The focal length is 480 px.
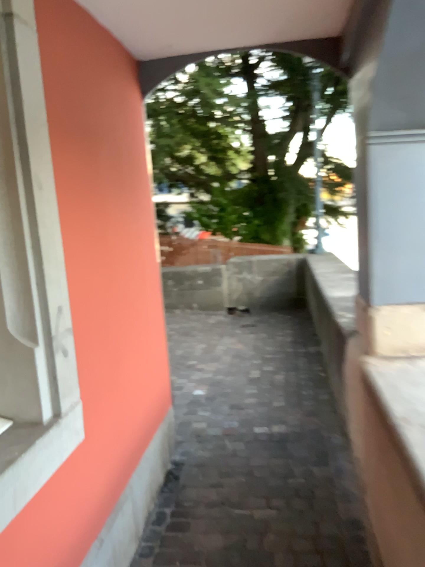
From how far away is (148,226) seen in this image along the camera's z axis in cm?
217

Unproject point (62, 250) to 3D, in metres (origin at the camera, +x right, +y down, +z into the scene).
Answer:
(-0.48, -0.09, 1.55)

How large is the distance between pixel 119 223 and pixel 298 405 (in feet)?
6.45

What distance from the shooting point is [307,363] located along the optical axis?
4.28 meters

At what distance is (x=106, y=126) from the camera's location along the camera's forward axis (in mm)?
2041

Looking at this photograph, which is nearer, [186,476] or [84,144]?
[84,144]

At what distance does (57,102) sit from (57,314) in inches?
28.1

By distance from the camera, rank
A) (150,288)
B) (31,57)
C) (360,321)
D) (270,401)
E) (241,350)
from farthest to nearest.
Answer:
(241,350) > (270,401) > (360,321) > (150,288) > (31,57)

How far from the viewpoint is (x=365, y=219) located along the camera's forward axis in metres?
2.30

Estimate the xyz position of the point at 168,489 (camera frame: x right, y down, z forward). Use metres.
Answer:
(-0.22, 1.07, 2.41)

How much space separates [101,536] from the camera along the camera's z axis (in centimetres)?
170

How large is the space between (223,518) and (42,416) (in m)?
1.15

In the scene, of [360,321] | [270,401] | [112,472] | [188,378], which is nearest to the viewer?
[112,472]

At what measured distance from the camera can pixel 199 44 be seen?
2.30 metres

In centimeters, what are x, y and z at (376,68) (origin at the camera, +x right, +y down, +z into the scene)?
(63, -79, 182)

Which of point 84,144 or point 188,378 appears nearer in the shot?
point 84,144

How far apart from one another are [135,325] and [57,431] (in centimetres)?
75

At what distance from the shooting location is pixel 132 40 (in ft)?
7.11

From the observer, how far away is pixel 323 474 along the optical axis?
245 centimetres

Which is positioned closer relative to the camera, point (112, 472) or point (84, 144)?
point (84, 144)

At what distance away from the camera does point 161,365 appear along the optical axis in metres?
2.68

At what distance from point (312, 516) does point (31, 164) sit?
1854mm

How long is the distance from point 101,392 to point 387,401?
104cm
